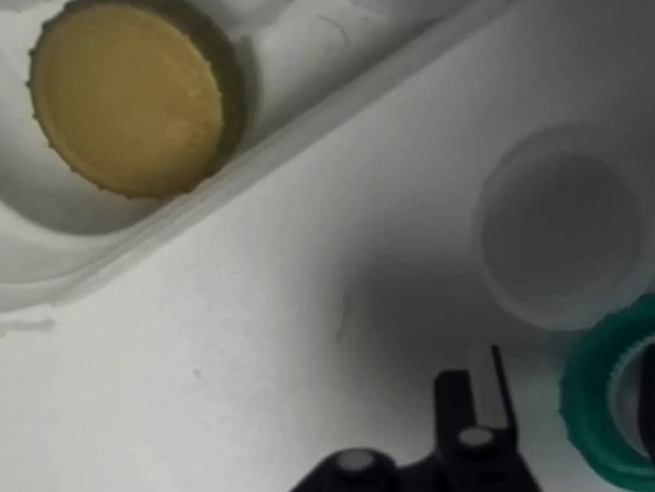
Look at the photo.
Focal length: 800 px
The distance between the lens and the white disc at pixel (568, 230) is 171 mm.
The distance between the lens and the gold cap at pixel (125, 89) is 155 mm.
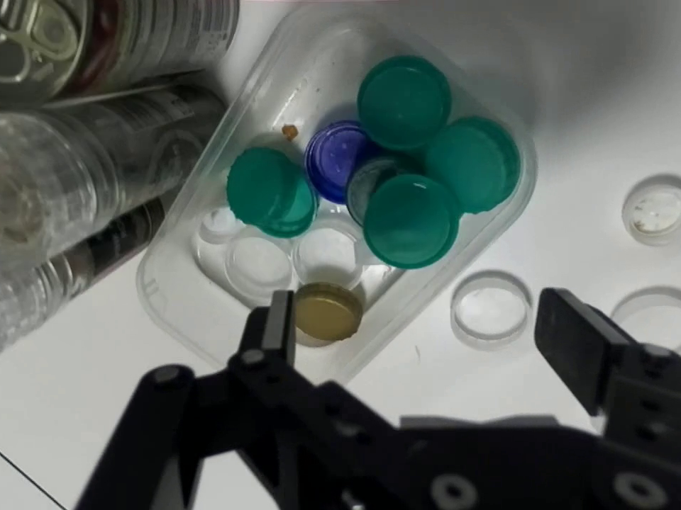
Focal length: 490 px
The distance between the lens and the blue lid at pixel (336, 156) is 229 mm.
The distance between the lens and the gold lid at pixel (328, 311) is 257 mm.
